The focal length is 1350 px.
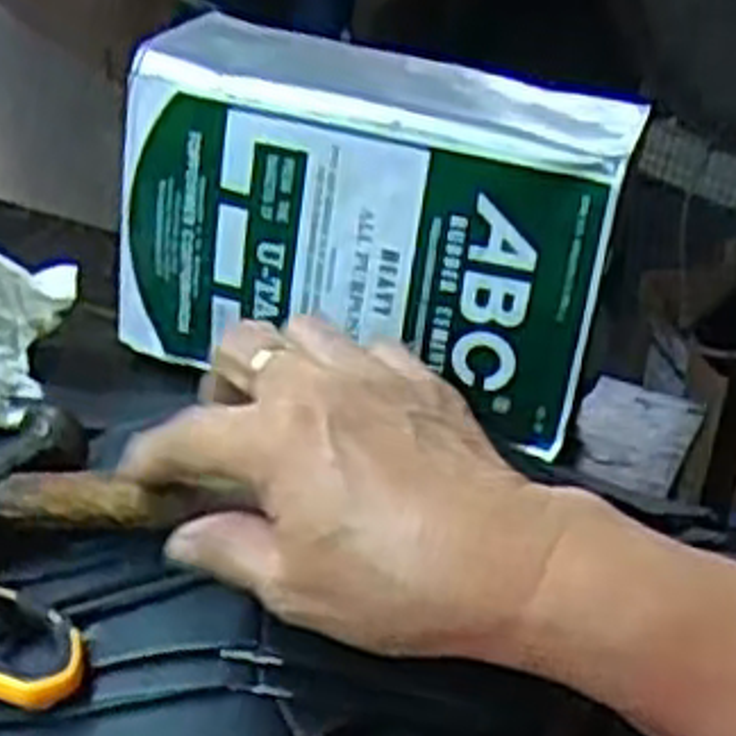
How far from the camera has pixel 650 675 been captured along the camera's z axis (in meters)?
0.352

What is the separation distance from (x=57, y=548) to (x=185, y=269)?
195mm

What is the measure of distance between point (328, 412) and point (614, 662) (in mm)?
102

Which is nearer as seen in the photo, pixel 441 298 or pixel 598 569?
pixel 598 569

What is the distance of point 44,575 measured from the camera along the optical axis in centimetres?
47.4

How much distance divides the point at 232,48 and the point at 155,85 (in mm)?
40

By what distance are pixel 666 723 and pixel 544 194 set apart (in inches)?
11.02

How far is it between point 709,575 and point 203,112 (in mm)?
341

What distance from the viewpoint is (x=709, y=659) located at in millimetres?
351

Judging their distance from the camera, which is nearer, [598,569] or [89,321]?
[598,569]

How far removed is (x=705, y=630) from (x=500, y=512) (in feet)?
0.203

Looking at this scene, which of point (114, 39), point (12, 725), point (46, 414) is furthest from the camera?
point (114, 39)

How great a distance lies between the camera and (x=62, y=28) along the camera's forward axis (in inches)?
62.83

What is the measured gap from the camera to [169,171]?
627mm

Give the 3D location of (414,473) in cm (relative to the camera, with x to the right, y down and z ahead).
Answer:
(1.3, 2.9, 36.8)

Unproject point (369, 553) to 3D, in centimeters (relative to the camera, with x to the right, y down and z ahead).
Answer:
(0.0, 4.9, 35.5)

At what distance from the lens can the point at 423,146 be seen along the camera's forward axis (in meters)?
0.583

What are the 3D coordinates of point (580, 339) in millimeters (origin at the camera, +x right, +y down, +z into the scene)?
(95, -13, 605)

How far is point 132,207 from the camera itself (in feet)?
2.109

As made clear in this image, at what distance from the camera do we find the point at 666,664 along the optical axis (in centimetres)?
35.1

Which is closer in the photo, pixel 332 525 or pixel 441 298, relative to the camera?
pixel 332 525

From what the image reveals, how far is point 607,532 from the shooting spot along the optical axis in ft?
1.191

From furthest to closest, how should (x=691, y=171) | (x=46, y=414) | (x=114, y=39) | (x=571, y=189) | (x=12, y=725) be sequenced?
(x=691, y=171)
(x=114, y=39)
(x=571, y=189)
(x=46, y=414)
(x=12, y=725)
